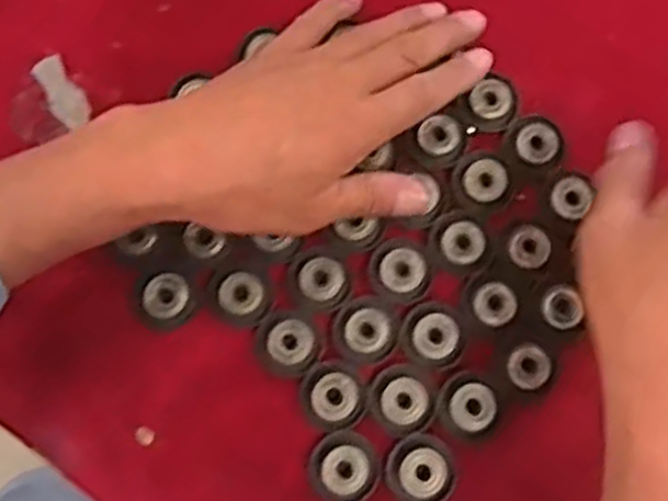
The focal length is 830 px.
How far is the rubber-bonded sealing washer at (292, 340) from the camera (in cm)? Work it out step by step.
Edge pixels: (288, 311), (288, 378)
Actual size: about 3.3 cm
Size in the image = 378 - 311 = 67 px
Distance = focal length * actual size / size in the image = 830 * 3.3 / 67 = 40.9 cm
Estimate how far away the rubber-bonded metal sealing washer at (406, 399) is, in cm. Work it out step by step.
Edge pixels: (401, 365), (401, 435)
Actual size: about 3.4 cm
Size in the image = 435 - 365 = 70 px
Distance = focal length * actual size / size in the image = 830 * 3.4 / 70 = 40.3 cm
